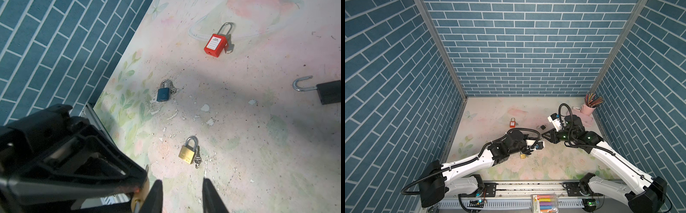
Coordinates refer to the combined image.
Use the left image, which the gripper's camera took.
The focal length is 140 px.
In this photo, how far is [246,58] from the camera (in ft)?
1.03

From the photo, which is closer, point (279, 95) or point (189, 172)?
point (279, 95)

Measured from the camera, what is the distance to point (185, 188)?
1.038 ft

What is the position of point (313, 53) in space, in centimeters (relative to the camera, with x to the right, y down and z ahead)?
(25.8, -9.0, 24.2)

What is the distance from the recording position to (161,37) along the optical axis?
524 millimetres

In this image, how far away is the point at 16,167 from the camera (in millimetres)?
107

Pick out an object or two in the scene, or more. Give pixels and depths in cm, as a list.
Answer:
- blue padlock [163, 95]: 41.5 cm
- red padlock [215, 43]: 35.1 cm
- floral table [260, 147]: 25.4 cm
- black padlock [332, 92]: 20.5 cm

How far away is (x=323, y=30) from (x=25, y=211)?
0.45 meters

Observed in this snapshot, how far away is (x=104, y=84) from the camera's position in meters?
0.73

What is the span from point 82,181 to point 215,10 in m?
0.47

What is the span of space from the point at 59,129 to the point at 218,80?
0.31 m

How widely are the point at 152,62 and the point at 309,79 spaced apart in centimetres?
42.1

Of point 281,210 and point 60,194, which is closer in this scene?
point 60,194

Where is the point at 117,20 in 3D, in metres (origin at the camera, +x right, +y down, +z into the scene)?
(-0.230, -0.353, 0.644)

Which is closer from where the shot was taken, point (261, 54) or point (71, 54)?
point (261, 54)

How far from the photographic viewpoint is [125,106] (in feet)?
1.75

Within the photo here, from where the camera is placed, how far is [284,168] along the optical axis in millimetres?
226

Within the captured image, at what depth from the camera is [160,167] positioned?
37.0cm
